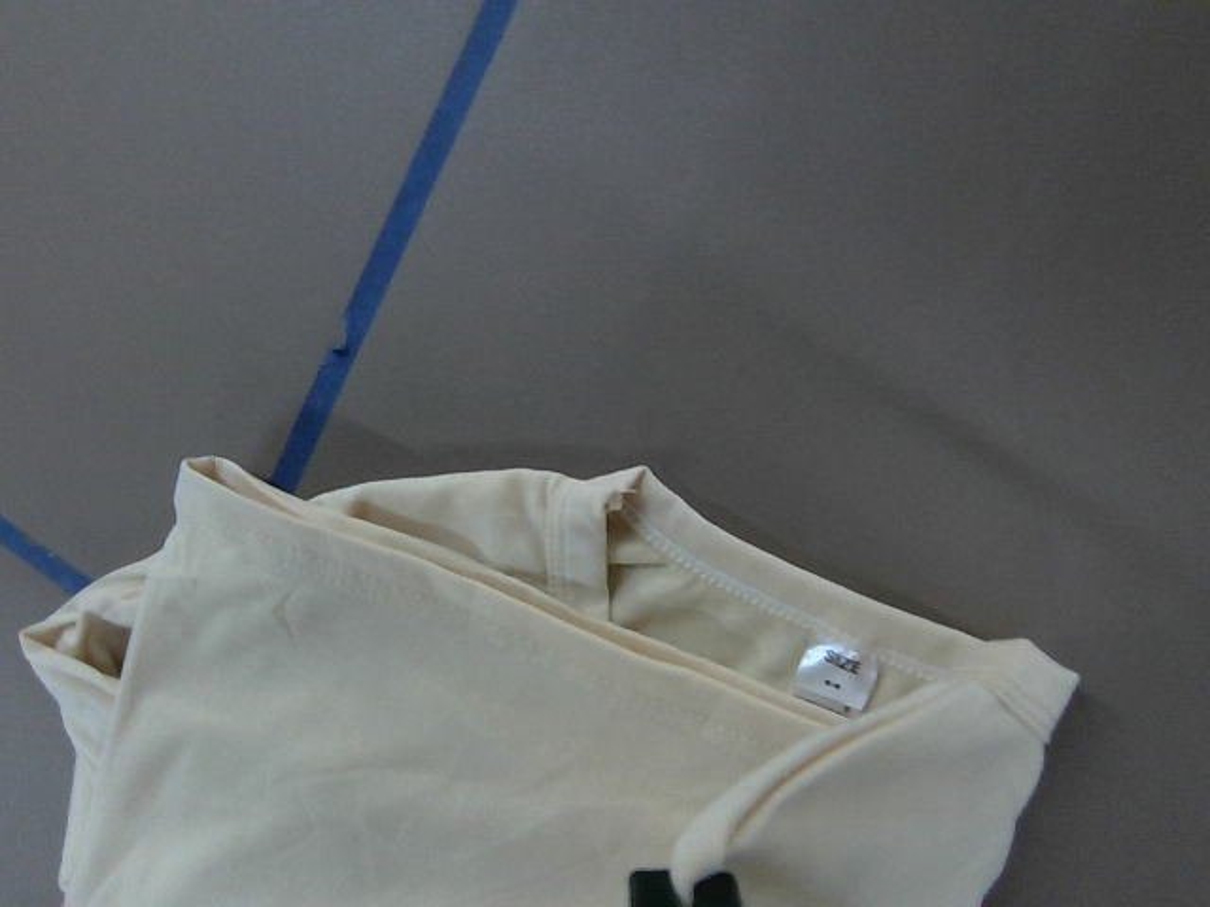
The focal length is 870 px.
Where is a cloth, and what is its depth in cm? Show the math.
Location: (498, 688)
Endpoints: (42, 682), (1076, 682)
Apparent span = 1076 - 42 = 1034 px
Actual span ~ 31.9 cm
Distance = focal length * actual span / apparent span = 870 * 31.9 / 1034 = 26.8 cm
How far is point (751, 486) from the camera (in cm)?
25.3
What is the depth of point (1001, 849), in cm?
20.1
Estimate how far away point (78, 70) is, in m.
0.298
